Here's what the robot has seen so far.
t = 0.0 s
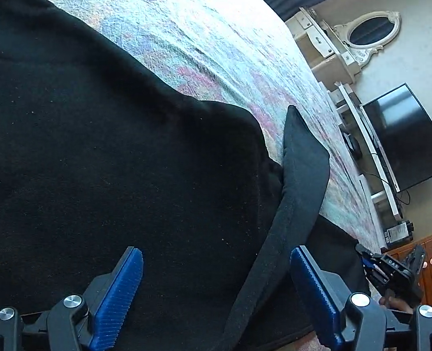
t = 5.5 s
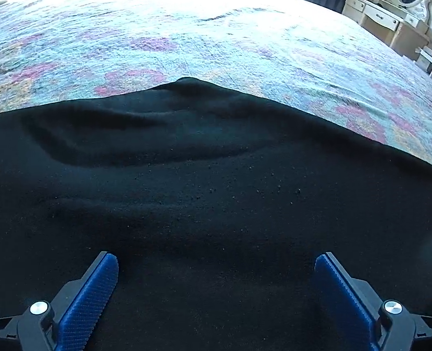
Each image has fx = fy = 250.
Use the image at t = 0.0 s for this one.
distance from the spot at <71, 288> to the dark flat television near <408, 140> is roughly 202.9 cm
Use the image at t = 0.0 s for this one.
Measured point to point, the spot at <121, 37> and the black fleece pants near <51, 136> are 13.1 cm apart.
